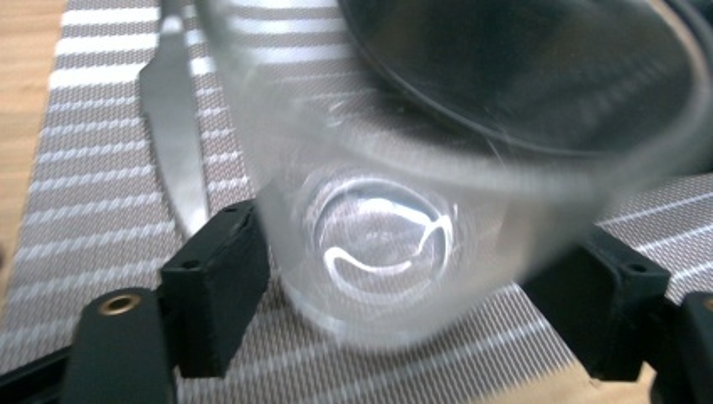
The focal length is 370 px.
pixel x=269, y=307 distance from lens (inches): 3.8
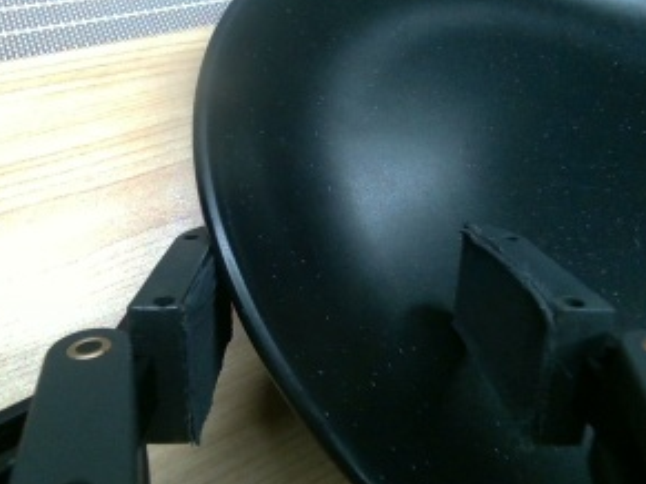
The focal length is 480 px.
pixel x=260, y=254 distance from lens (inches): 3.7
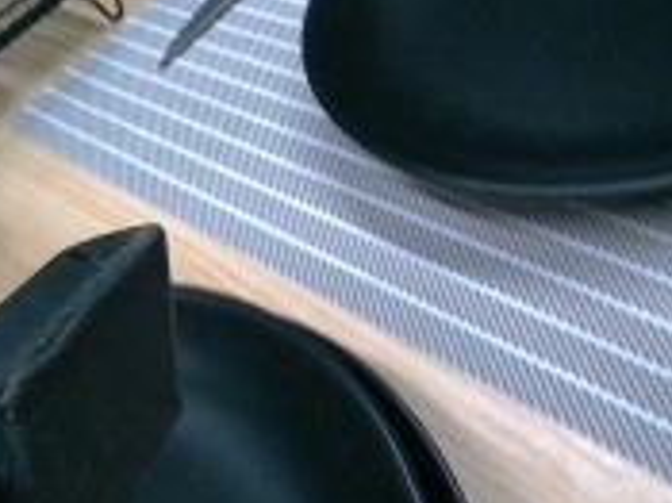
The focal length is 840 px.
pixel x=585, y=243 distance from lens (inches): 9.3
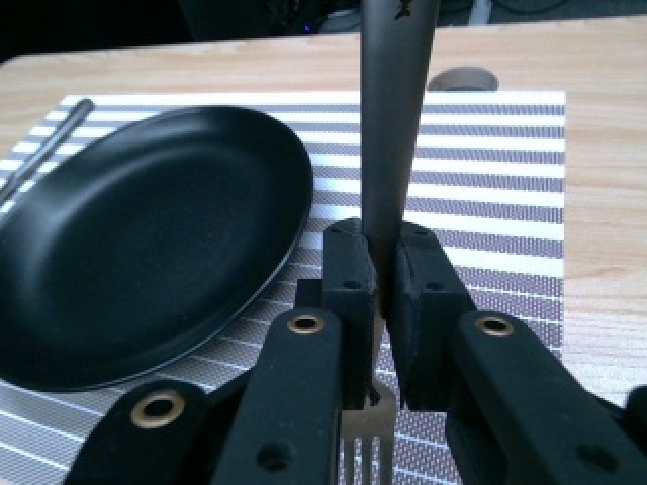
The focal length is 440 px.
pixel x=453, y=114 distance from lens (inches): 11.7
